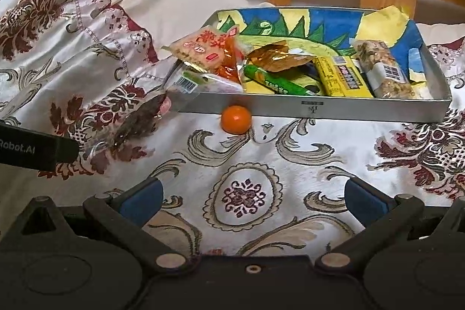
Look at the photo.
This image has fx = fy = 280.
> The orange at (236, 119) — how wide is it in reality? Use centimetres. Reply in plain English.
The orange at (236, 119) is roughly 3.4 cm across.
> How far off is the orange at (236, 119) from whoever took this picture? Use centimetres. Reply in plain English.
The orange at (236, 119) appears at a camera distance of 29.7 cm.
